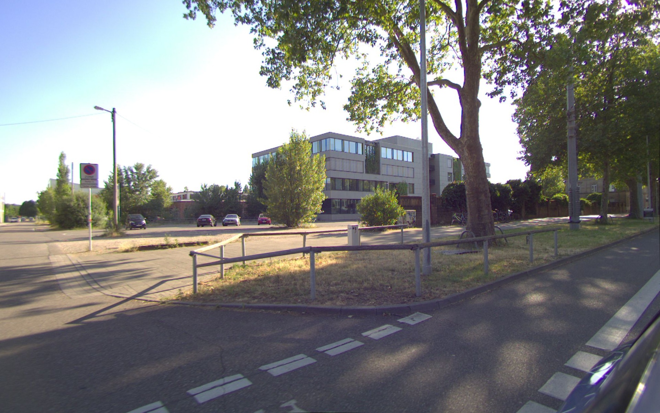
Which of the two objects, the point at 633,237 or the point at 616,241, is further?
the point at 633,237

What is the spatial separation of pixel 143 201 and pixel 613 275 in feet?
193

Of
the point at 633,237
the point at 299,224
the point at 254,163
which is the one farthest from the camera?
the point at 254,163

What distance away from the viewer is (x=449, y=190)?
1138 inches

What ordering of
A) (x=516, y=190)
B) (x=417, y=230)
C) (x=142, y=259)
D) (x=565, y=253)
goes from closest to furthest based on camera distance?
(x=565, y=253), (x=142, y=259), (x=417, y=230), (x=516, y=190)

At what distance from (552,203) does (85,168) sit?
50.8 metres

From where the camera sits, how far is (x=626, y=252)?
10787 millimetres

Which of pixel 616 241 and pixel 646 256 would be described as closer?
pixel 646 256

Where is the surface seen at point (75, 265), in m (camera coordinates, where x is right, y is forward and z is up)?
(-7.17, 9.78, -1.74)

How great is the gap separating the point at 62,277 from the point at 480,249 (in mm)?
11620

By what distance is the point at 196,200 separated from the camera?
212 ft

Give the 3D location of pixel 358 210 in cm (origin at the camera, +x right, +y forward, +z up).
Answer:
(211, 2209, -46)

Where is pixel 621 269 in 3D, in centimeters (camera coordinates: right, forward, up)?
(682, 786, -148)

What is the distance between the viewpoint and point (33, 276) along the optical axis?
8363mm

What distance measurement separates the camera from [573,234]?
15.7 metres

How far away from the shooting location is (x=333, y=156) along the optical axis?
66.2 meters

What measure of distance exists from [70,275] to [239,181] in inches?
2351

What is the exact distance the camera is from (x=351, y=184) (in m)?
74.3

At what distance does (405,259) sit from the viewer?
8.91 meters

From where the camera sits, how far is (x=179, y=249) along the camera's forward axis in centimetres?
1307

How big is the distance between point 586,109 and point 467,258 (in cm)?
2245

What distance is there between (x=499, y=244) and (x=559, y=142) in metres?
17.5

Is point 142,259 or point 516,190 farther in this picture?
point 516,190
